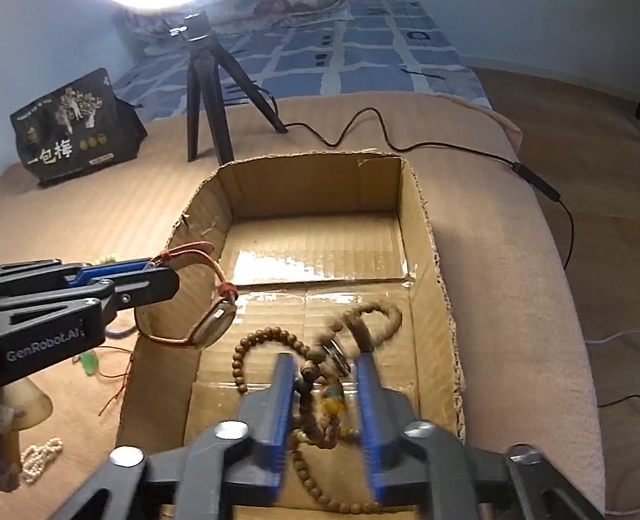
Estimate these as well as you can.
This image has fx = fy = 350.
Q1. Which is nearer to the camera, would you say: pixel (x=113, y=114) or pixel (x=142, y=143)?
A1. Pixel (x=113, y=114).

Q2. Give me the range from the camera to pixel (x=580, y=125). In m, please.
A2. 0.986 m.

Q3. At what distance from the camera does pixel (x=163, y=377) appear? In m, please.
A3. 0.199 m.

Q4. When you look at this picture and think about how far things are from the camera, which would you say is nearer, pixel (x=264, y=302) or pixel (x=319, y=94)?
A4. Pixel (x=264, y=302).

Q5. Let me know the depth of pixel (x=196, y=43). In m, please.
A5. 0.289 m.

